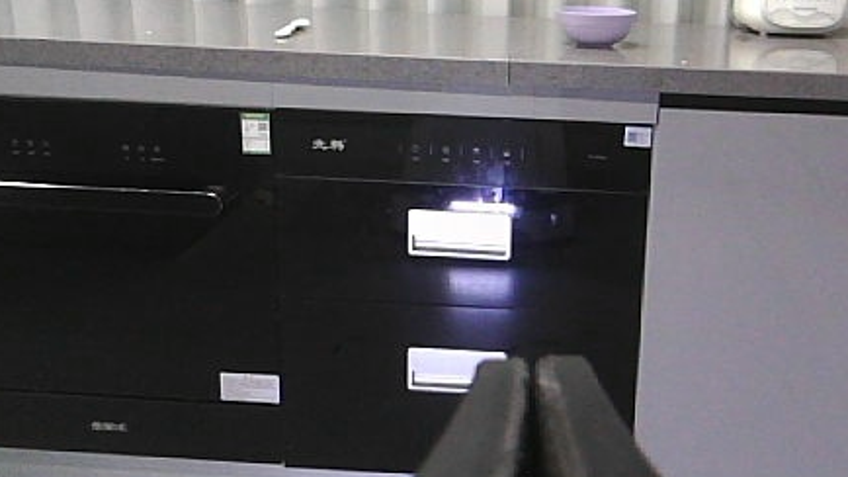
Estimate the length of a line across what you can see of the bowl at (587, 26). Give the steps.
Real size ≈ 10.7 cm
Opposite edges: (563, 26), (630, 26)
Size in pixels = 630 - 563 = 67 px
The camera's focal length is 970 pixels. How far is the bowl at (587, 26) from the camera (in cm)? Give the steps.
Depth = focal length · real size / size in pixels = 970 · 10.7 / 67 = 154.9 cm
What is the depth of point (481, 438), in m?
0.094
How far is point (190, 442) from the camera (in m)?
1.645
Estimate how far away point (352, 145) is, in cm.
148.1
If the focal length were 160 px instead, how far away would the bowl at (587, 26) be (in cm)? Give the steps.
Depth = focal length · real size / size in pixels = 160 · 10.7 / 67 = 25.6 cm
